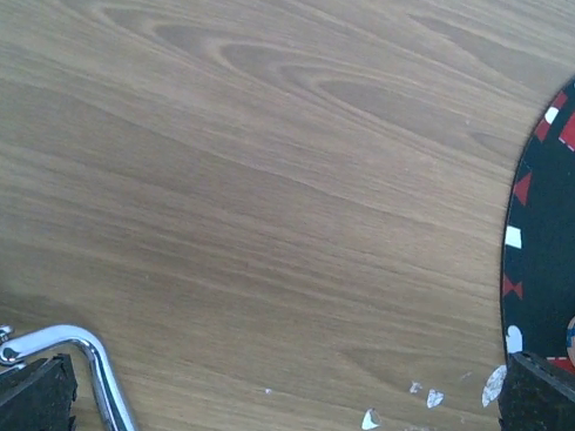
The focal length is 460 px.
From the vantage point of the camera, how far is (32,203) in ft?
0.672

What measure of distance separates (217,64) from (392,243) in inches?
5.32

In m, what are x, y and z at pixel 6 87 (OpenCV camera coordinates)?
(-0.135, -0.061, 0.218)

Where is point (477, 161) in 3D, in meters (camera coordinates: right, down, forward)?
(0.113, -0.032, 0.274)

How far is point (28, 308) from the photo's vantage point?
7.54 inches

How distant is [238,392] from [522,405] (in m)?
0.140

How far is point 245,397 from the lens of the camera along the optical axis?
0.202m

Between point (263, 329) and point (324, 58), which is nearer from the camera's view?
point (263, 329)

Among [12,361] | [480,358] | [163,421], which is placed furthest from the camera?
[480,358]

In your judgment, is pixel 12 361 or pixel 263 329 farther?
pixel 263 329

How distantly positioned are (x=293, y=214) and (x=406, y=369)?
94mm

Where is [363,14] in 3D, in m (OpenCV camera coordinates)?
(0.047, -0.125, 0.288)

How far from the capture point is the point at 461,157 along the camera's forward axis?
0.272m

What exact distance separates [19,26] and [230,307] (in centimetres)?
17.6

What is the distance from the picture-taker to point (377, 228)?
244 millimetres

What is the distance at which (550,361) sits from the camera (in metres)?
0.243

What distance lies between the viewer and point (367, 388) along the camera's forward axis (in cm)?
21.7

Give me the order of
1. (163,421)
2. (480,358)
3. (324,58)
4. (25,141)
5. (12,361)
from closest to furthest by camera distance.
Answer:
(12,361) < (163,421) < (25,141) < (480,358) < (324,58)

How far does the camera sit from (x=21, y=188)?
206 millimetres

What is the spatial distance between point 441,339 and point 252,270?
0.103 meters

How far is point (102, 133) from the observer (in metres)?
0.223

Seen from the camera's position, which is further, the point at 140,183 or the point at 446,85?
the point at 446,85

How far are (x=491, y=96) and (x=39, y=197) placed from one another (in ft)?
0.871
